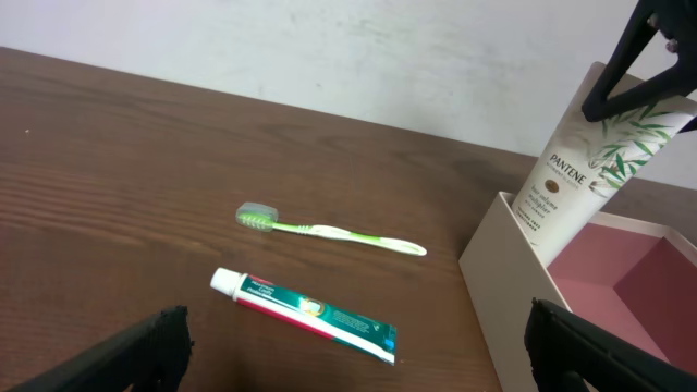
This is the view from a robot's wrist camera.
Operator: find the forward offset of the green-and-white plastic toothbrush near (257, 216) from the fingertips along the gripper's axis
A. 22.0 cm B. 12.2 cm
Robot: A. 22.0 cm
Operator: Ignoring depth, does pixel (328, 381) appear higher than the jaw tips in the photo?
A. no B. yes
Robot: A. no
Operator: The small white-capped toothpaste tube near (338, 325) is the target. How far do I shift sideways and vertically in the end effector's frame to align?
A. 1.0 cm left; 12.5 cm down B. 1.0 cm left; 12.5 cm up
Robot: A. 1.0 cm left; 12.5 cm down
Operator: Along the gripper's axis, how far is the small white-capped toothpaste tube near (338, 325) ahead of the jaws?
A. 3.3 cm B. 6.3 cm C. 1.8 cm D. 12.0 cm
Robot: D. 12.0 cm
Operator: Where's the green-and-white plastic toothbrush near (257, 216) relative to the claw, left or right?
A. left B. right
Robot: A. left
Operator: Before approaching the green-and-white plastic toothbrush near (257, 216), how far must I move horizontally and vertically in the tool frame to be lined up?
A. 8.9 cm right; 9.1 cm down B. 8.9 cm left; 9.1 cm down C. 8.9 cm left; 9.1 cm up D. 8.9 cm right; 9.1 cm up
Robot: B. 8.9 cm left; 9.1 cm down
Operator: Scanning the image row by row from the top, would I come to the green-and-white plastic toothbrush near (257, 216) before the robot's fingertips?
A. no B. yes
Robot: B. yes
